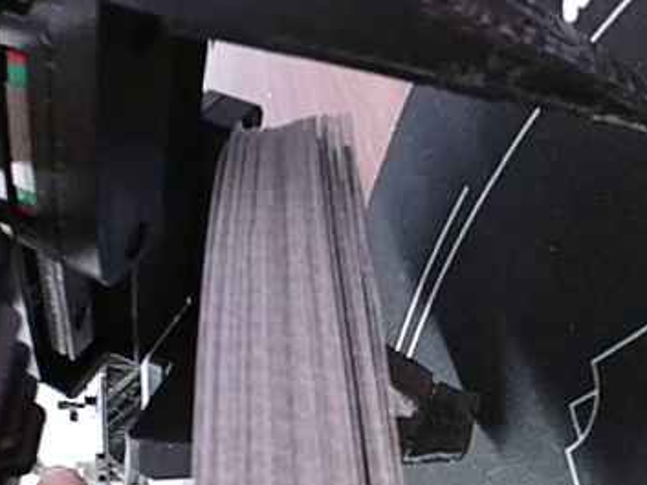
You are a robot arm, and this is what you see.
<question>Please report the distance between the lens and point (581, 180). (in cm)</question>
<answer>The camera sees point (581, 180) at a depth of 11.8 cm.</answer>
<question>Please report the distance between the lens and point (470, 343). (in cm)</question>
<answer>The camera sees point (470, 343) at a depth of 15.2 cm.</answer>
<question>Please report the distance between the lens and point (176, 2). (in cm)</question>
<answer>The camera sees point (176, 2) at a depth of 7.0 cm.</answer>
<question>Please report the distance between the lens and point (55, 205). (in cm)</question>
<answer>The camera sees point (55, 205) at a depth of 9.4 cm.</answer>
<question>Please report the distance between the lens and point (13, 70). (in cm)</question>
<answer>The camera sees point (13, 70) at a depth of 8.2 cm.</answer>
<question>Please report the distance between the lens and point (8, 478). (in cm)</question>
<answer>The camera sees point (8, 478) at a depth of 8.0 cm.</answer>
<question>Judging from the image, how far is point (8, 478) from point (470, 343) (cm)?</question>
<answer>Measured in 3D, the distance from point (8, 478) to point (470, 343) is 11.0 cm.</answer>
